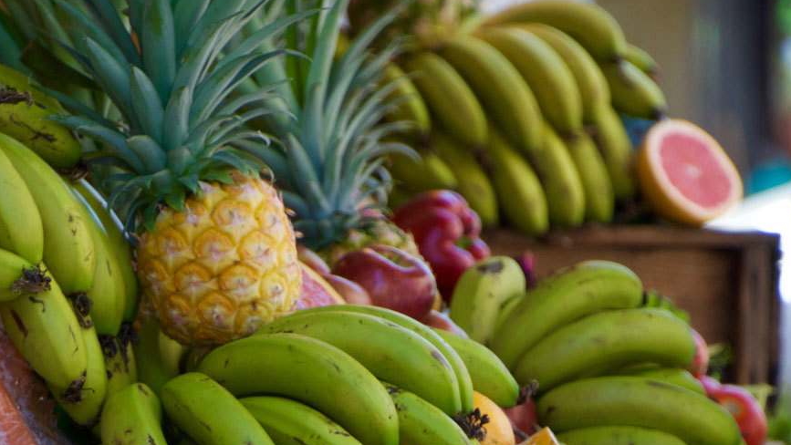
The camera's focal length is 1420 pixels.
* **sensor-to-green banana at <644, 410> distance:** 1.19 m
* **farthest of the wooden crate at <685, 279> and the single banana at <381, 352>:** the wooden crate
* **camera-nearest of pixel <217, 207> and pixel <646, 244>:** pixel <217, 207>
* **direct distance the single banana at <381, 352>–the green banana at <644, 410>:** 0.34 m
